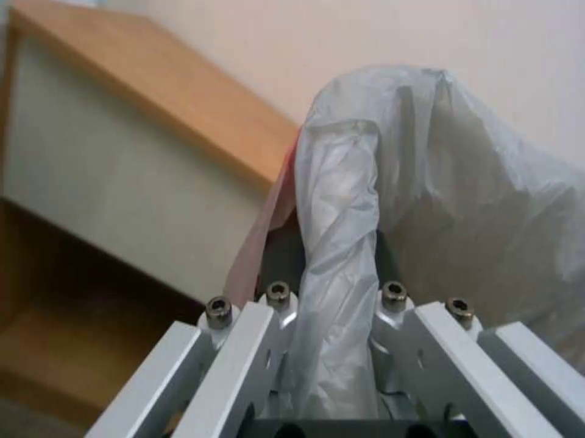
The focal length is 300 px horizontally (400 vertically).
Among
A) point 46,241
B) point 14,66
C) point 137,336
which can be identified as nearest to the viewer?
point 14,66

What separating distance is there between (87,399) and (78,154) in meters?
0.291

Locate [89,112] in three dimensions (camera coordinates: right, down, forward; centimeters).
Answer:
(-20.4, -8.0, 29.8)

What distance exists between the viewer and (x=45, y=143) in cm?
30.7

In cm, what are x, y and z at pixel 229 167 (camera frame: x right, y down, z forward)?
(-6.6, -3.9, 31.0)

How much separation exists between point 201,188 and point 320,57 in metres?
0.380

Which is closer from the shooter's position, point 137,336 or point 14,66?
point 14,66

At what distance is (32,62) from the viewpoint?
11.09 inches

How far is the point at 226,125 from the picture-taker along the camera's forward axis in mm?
368

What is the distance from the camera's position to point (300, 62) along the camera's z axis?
1.971 ft

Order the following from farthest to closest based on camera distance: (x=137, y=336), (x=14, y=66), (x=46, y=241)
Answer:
1. (x=137, y=336)
2. (x=46, y=241)
3. (x=14, y=66)

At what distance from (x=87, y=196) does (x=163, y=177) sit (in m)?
0.088

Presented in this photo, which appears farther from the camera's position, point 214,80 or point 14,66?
point 214,80

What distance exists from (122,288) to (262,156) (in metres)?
0.416

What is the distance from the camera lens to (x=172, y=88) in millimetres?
353

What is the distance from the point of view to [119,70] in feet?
0.983

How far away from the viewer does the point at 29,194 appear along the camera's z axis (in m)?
0.326

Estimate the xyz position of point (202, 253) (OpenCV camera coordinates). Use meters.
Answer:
(-0.109, 0.032, 0.359)

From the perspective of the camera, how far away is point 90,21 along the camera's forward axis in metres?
0.360

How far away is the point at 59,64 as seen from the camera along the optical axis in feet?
0.924

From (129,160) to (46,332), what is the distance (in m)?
0.315

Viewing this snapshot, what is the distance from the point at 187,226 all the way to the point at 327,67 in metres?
0.401

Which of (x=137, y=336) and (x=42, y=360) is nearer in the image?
(x=42, y=360)
